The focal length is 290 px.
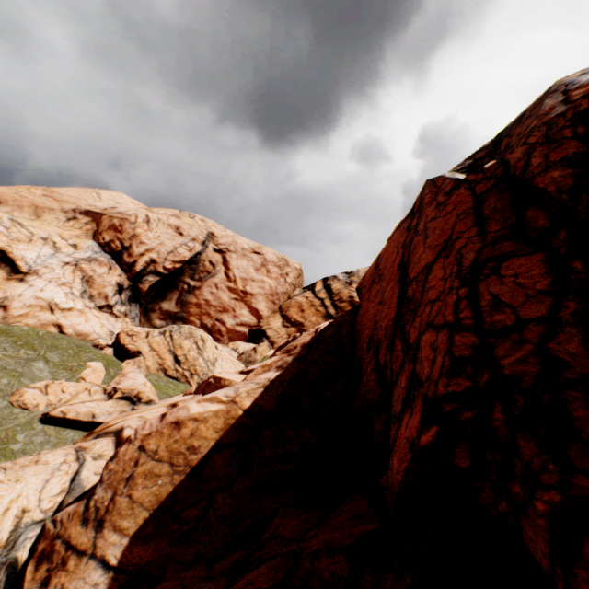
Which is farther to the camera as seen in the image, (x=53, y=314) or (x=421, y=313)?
(x=53, y=314)

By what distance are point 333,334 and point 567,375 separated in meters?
9.07

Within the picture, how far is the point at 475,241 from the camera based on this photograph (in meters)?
7.23

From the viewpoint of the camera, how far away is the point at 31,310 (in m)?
26.6

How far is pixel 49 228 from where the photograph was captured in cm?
3269

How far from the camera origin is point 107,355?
2495cm

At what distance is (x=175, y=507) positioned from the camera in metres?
9.31

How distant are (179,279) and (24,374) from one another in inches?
845

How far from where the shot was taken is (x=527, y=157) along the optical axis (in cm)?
721

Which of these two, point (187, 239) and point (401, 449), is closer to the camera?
point (401, 449)

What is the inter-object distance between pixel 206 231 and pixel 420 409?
39.8 meters

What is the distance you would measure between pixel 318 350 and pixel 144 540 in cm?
854

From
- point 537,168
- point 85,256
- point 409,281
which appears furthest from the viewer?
point 85,256

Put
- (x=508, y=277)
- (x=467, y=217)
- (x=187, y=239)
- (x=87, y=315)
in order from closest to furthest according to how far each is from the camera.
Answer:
(x=508, y=277) → (x=467, y=217) → (x=87, y=315) → (x=187, y=239)

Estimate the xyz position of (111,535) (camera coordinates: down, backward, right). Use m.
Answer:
(7.21, -8.83, -5.48)

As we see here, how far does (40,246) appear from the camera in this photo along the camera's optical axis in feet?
98.8

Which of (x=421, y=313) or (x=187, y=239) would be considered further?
(x=187, y=239)

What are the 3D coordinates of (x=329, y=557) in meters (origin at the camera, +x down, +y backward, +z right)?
(5.18, -5.80, 0.70)

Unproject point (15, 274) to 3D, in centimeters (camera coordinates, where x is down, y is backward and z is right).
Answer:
(-189, -2820, -2675)

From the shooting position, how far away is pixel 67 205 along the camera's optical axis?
127 ft

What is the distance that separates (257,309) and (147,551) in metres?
33.3

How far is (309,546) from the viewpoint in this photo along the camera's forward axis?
20.1 ft

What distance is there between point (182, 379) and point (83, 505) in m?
16.1
